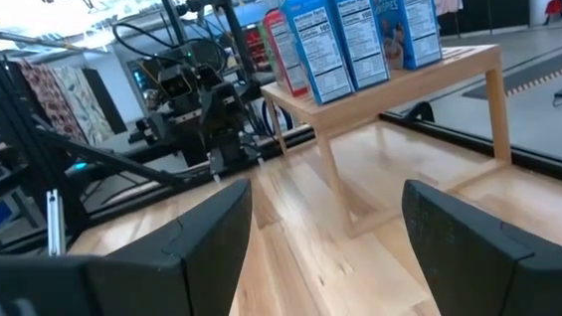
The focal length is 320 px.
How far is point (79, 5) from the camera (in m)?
3.98
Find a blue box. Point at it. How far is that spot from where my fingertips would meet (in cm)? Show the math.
Where the fingertips would meet: at (328, 195), depth ≈ 10.9 cm
Blue box: at (305, 8), depth ≈ 34.8 cm
Ahead = object depth - fingertip depth = 34.8 - 10.9 = 23.9 cm
Right of the fingertips ≈ -0.2 cm
Down from the fingertips ≈ -16.2 cm
Distance = sqrt(ahead^2 + right^2 + down^2) = sqrt(23.9^2 + (-0.2)^2 + (-16.2)^2) = 28.9 cm
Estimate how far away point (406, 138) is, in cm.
65.4
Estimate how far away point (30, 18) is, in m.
3.88
